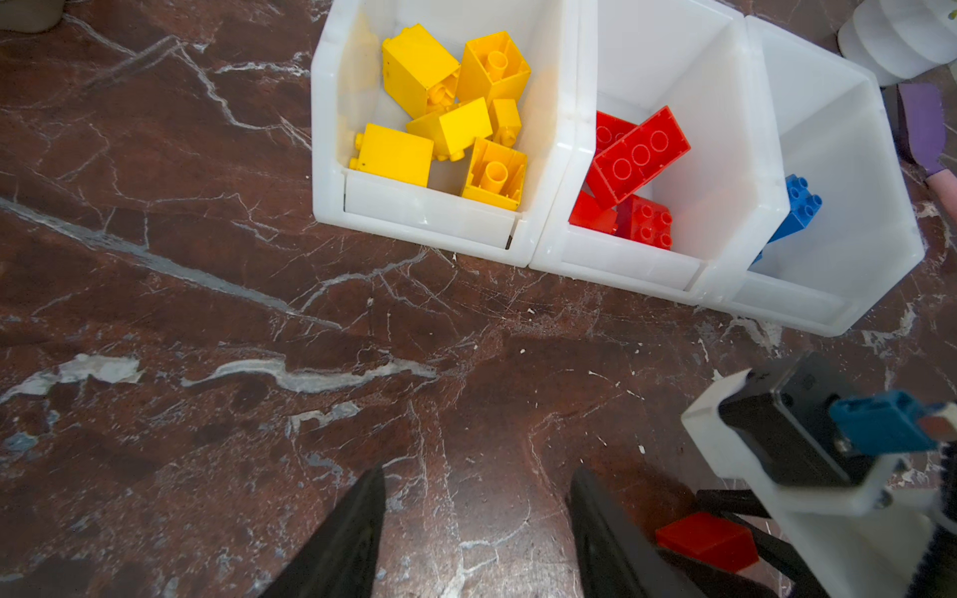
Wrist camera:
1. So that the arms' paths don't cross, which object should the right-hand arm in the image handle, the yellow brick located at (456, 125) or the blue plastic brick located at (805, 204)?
the blue plastic brick
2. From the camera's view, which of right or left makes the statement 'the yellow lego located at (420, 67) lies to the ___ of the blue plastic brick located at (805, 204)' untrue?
right
